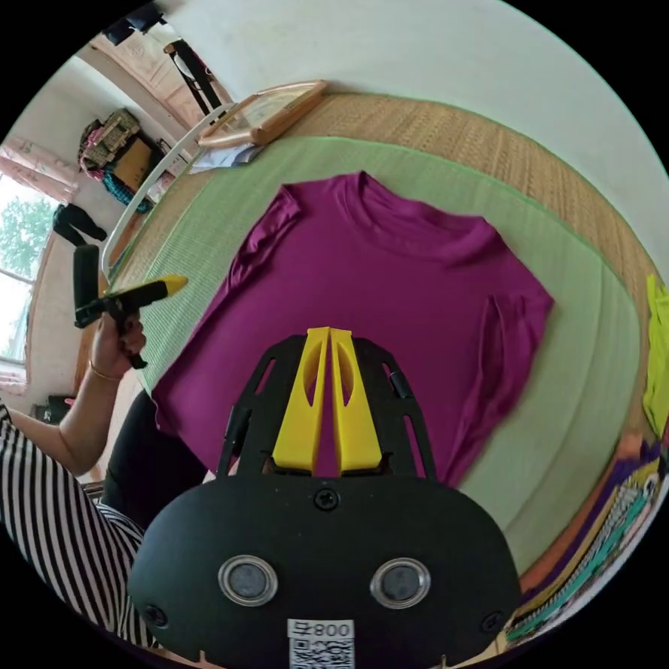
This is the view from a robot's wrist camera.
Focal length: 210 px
The distance from the camera to point (252, 399) comes out to seventy-five millimetres.
Point (445, 316) and point (233, 396) differ in depth, and the closer of them is point (445, 316).
Point (494, 299) has a depth from the camera of two hundred twenty-six millimetres.
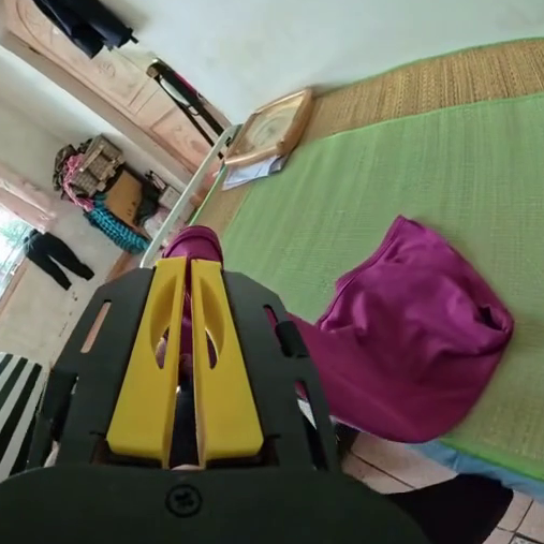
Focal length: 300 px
The distance from the camera to point (223, 141) comes out to one thousand two hundred fifty-three millimetres.
Point (246, 514) and point (135, 235) differ in depth, and the closer of them is point (246, 514).
Point (337, 46) has a depth from the camera of eight hundred thirty-six millimetres.
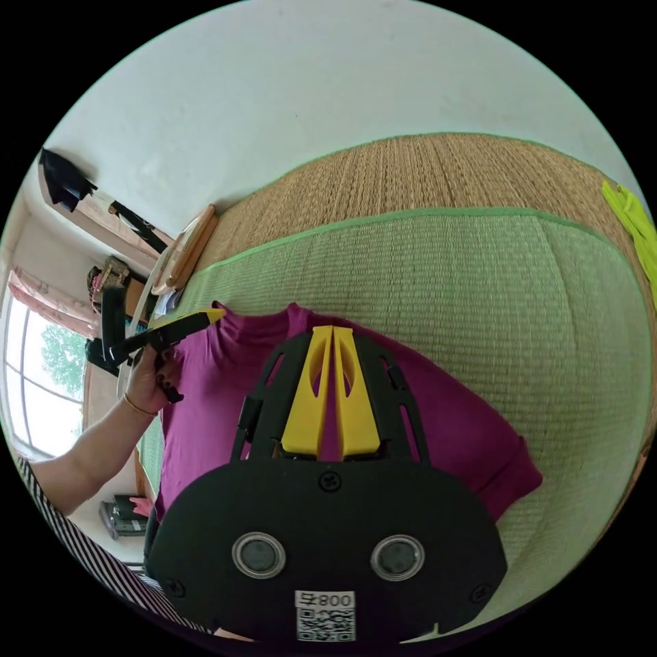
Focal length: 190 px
The distance from the camera to point (432, 285) comes out to one hundred fifty-nine millimetres.
Point (224, 293) and point (335, 284) differ in depth, and the closer of them is point (335, 284).
Point (293, 281) has a depth from the camera of two hundred forty-six millimetres.
